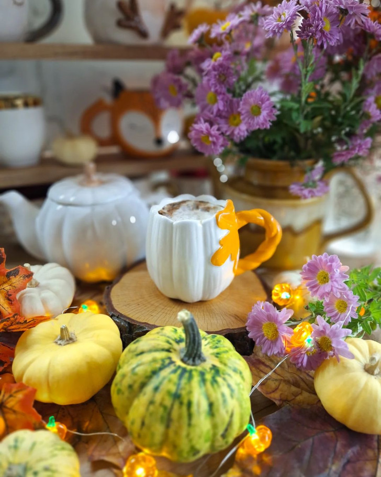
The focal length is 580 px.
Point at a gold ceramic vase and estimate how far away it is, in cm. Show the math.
Position in the image: (287, 211)
Opposite edges: (232, 179), (333, 238)
Span in the image = √((333 - 232)² + (238 - 179)²) = 117 px
Real span ≈ 14.1 cm
Depth = focal length · real span / span in the image = 580 · 14.1 / 117 = 69.9 cm
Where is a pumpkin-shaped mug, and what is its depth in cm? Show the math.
Position in the image: (202, 245)
Opposite edges: (147, 258), (280, 227)
Span in the image = √((280 - 147)² + (258 - 227)²) = 137 px
Real span ≈ 13.2 cm
Depth = focal length · real span / span in the image = 580 · 13.2 / 137 = 55.9 cm
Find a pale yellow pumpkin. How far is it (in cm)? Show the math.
Position in the image: (68, 357)
Opposite edges: (15, 378), (120, 337)
Span in the image = √((120 - 15)² + (378 - 337)²) = 113 px
Real span ≈ 9.8 cm
Depth = focal length · real span / span in the image = 580 · 9.8 / 113 = 50.3 cm
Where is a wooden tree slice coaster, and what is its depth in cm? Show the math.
Position in the image: (164, 311)
Opposite edges: (105, 303), (264, 300)
Span in the image = √((264 - 105)² + (303 - 300)²) = 159 px
Real span ≈ 15.9 cm
Depth = focal length · real span / span in the image = 580 · 15.9 / 159 = 58.0 cm
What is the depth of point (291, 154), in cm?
66.0
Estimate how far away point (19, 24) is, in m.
0.678
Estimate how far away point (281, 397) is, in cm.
51.8
